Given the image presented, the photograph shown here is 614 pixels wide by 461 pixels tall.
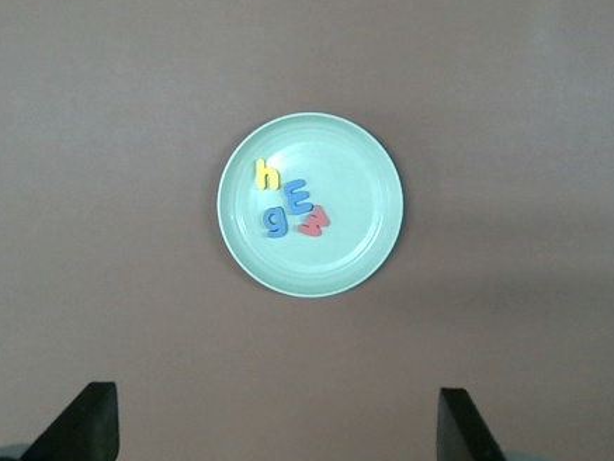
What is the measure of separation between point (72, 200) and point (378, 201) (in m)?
0.343

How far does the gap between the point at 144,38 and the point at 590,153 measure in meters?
0.513

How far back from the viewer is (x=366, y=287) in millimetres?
623

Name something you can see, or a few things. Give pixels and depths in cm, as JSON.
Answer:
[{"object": "green plate", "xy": [356, 262], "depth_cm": 60.4}]

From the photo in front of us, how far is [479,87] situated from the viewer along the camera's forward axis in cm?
59.4

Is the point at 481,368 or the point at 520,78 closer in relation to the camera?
the point at 520,78

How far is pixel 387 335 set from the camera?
2.065 feet

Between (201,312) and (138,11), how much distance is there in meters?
0.341

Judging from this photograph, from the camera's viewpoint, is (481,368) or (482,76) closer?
(482,76)

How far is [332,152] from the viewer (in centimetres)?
59.6

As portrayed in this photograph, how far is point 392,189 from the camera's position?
58.8 centimetres

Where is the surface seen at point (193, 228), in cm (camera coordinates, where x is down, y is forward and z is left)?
(-0.3, 61.5, 12.8)

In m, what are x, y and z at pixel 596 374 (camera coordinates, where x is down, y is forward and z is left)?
(0.168, 0.635, -0.338)

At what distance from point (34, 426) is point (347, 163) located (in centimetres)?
47.5

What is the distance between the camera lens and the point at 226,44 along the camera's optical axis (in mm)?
589

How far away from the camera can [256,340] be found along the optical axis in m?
0.631

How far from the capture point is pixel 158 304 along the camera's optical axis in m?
0.626
